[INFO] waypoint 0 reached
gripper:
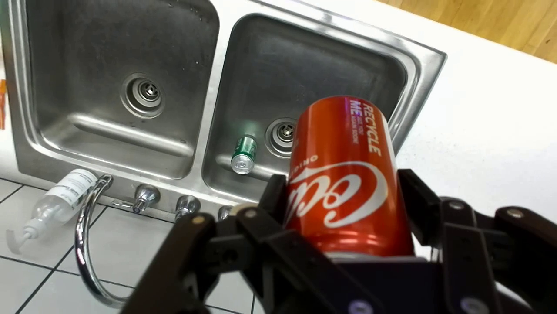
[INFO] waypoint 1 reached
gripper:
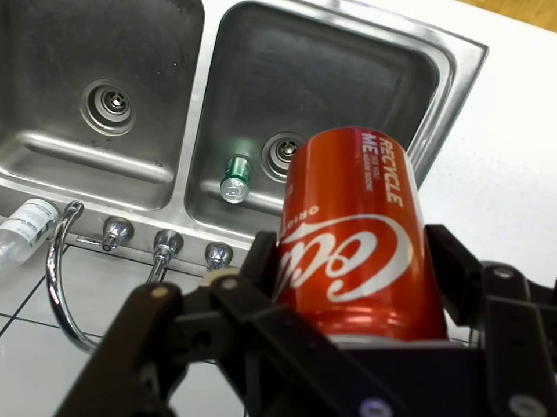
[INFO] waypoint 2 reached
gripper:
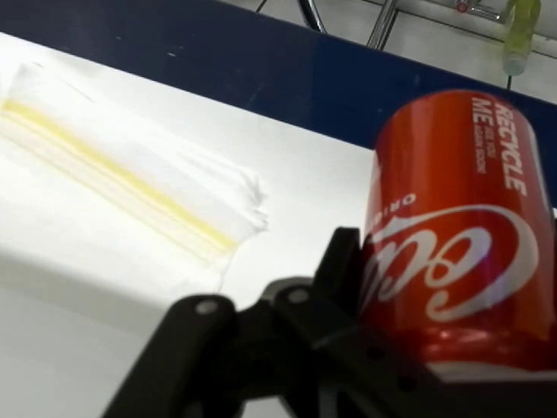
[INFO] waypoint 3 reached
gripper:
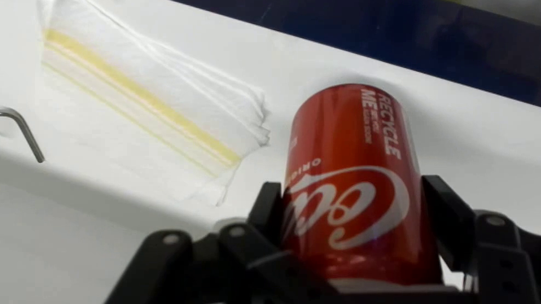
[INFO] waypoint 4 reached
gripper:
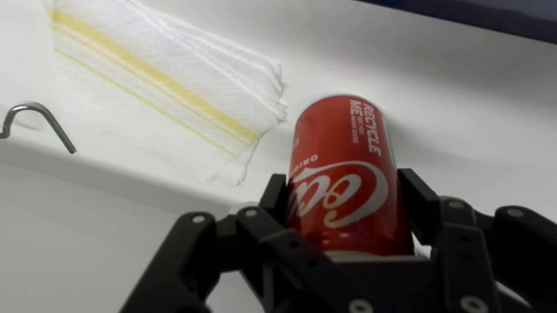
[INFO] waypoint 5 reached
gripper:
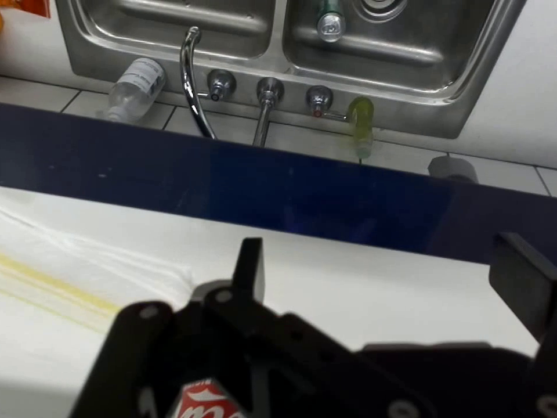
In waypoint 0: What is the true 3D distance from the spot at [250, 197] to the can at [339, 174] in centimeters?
67.9 cm
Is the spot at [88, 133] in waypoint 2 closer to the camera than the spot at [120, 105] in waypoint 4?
no
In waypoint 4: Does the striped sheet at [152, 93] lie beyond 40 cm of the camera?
no
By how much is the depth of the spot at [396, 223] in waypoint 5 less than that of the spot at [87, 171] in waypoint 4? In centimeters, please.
13.4 cm
